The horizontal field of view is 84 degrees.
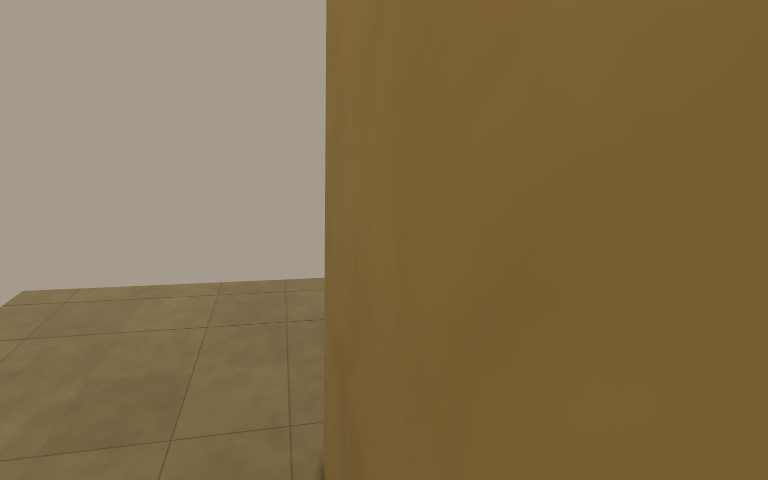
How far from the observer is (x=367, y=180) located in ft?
1.893

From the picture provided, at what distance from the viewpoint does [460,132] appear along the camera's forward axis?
277 millimetres

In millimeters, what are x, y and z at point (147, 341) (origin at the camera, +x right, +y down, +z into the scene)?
(-1134, 487, 2058)

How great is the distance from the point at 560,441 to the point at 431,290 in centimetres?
16.6

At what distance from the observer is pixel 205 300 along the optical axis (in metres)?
2.507

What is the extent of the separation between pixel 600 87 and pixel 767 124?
0.061 meters

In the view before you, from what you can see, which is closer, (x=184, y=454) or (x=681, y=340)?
(x=681, y=340)

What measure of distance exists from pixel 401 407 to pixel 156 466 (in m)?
1.309

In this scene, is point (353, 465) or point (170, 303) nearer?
point (353, 465)

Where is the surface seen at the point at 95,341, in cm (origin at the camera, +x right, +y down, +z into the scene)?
(-136.9, 48.2, 203.7)

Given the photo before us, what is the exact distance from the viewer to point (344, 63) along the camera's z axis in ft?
2.466

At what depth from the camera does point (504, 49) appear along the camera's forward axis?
221 millimetres

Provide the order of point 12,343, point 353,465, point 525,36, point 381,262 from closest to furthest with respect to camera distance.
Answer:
point 525,36, point 381,262, point 353,465, point 12,343

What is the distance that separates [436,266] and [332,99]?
704mm

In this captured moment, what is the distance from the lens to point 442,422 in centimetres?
32.1

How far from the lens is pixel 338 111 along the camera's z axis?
0.842 meters

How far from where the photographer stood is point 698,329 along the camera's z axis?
0.397ft

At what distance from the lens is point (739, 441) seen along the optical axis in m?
0.111

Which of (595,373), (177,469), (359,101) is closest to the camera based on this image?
(595,373)

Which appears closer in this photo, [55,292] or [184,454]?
[184,454]

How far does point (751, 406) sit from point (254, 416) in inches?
67.51

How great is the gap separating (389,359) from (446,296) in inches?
7.85

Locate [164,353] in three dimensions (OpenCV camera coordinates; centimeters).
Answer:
(-100.7, 52.1, 196.8)
